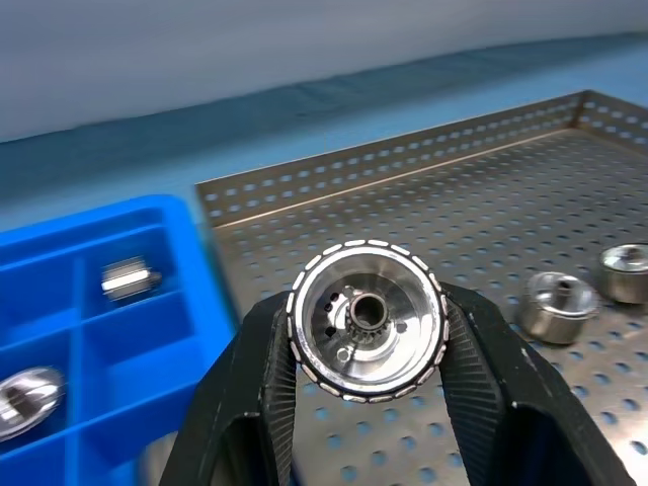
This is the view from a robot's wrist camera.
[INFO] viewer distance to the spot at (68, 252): 22.2 centimetres
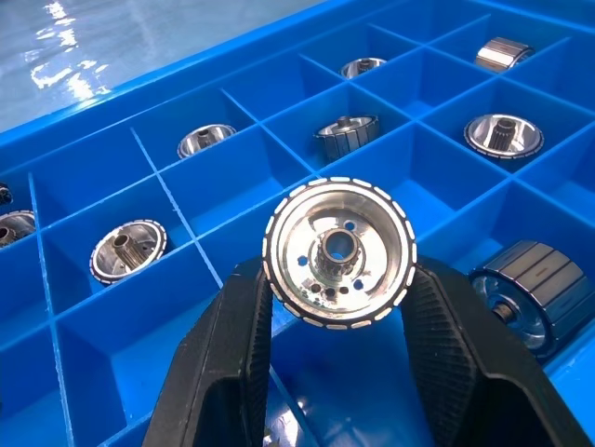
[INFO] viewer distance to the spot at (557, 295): 10.9 centimetres
